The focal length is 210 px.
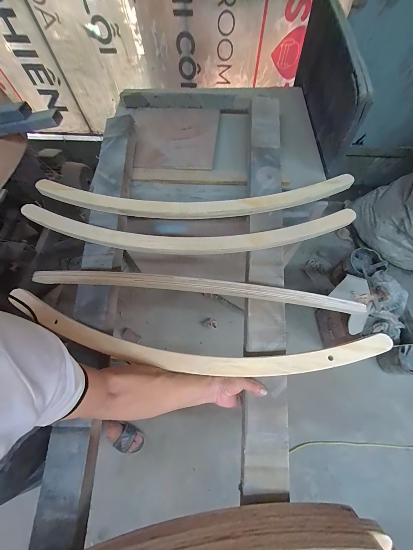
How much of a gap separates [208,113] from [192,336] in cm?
109.1

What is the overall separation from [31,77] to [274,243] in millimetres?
2406

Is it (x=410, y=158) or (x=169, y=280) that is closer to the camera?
(x=169, y=280)

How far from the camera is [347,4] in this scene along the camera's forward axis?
0.811 m

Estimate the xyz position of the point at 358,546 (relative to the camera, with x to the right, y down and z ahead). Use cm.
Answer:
(24.2, 43.2, 33.7)

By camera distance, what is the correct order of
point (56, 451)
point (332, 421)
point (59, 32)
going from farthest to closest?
point (59, 32) → point (332, 421) → point (56, 451)

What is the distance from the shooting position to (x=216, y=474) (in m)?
1.000

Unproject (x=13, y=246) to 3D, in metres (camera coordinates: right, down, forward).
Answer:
(-0.986, -0.144, 1.080)

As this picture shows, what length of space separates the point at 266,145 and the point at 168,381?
2.238 feet

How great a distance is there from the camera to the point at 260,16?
0.881m

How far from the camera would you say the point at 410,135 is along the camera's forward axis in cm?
126.9

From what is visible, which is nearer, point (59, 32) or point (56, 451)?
point (56, 451)

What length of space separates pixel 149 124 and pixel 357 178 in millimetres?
1506

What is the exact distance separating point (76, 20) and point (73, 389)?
6.164 ft

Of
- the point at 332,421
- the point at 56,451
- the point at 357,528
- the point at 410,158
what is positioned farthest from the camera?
the point at 410,158

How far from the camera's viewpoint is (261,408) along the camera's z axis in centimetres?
45.4

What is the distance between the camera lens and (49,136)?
1.590m

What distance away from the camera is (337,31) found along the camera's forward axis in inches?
22.58

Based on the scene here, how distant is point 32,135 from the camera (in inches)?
63.65

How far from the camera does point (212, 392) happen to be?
453mm

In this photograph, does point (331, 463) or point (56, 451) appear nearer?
point (56, 451)

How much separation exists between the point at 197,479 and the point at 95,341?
98.0cm

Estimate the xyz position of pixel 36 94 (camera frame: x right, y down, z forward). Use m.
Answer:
(-1.106, -1.179, 1.379)
